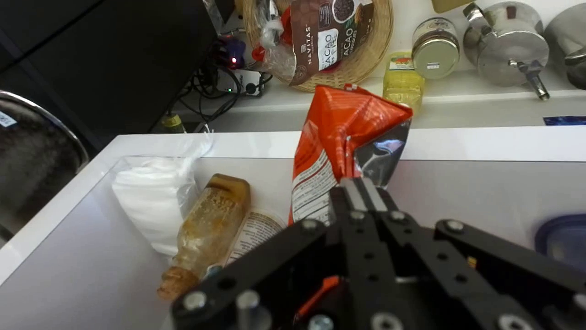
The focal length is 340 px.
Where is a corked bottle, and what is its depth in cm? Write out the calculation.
Position in the image: (212, 222)
Endpoints: (181, 228), (227, 251)
Span in pixels = sqrt((227 - 181)^2 + (251 - 228)^2) = 51 px
True span ≈ 4.6 cm
Depth = focal length * true span / span in pixels = 340 * 4.6 / 51 = 30.7 cm
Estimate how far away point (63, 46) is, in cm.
33.8
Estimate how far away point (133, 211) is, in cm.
34.0
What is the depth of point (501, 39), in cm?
50.6
